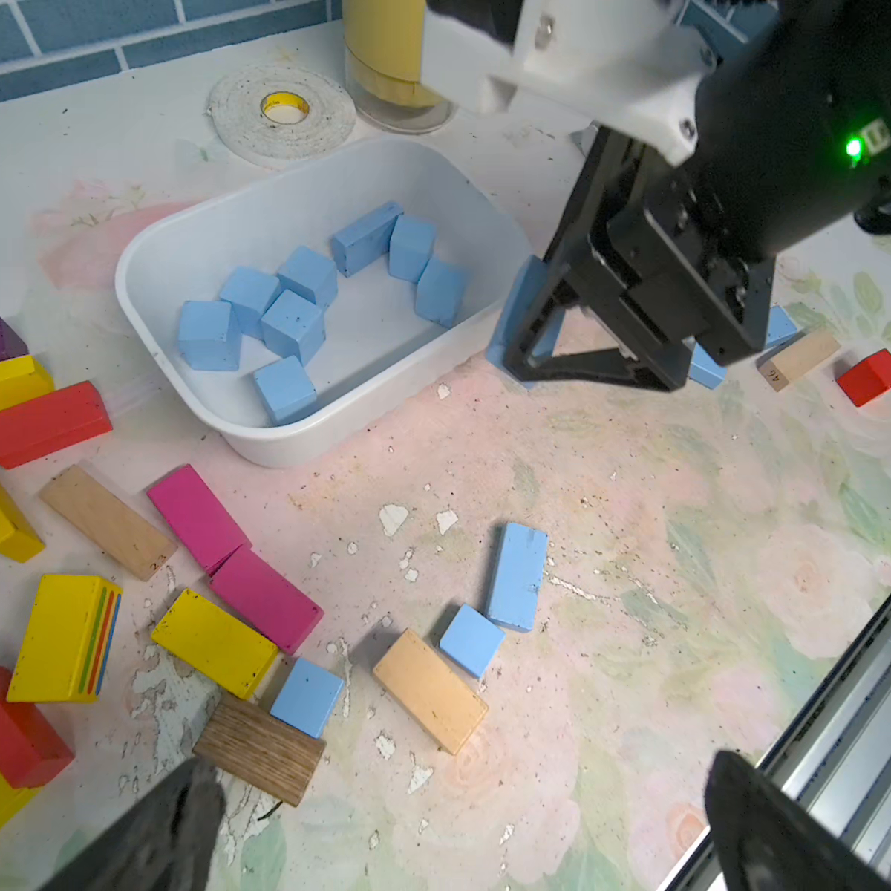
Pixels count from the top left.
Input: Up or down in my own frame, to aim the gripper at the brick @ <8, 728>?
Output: down
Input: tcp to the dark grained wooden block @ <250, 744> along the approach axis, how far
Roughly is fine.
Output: 4 in
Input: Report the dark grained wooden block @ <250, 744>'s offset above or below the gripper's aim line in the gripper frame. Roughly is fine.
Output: 5 in down
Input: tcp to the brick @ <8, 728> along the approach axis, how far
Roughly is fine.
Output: 4 in
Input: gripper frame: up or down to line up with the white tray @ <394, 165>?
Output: up
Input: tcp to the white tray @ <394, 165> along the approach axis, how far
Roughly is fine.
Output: 14 in
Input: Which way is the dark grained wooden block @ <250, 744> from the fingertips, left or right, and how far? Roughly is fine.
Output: 4 in left
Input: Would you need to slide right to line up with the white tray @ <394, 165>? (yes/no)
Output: no
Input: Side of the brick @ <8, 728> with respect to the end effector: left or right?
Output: left
